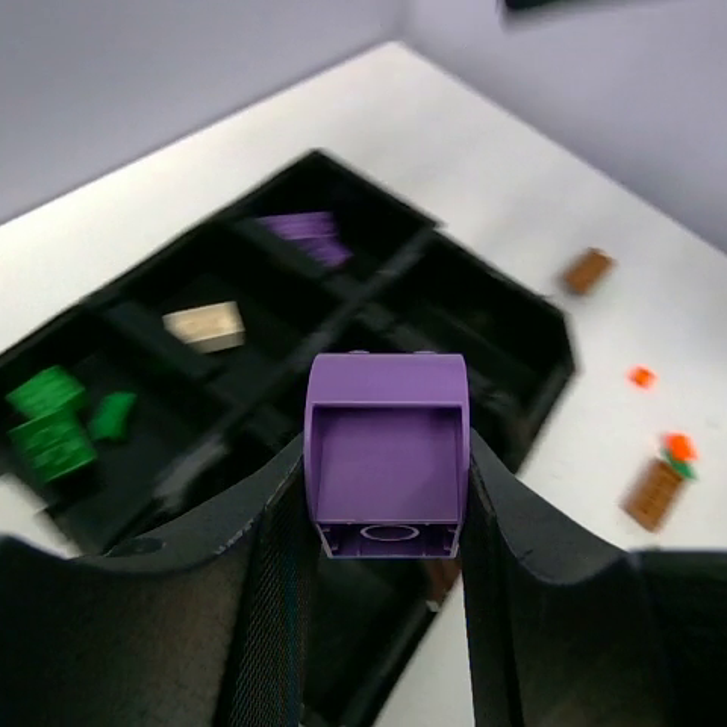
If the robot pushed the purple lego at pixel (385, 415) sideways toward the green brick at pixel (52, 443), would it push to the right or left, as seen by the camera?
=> left
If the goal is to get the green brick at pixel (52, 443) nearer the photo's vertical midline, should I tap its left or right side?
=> left
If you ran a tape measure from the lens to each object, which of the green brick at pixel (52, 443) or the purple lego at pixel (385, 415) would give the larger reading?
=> the green brick
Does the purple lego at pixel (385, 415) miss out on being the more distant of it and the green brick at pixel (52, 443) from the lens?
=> yes
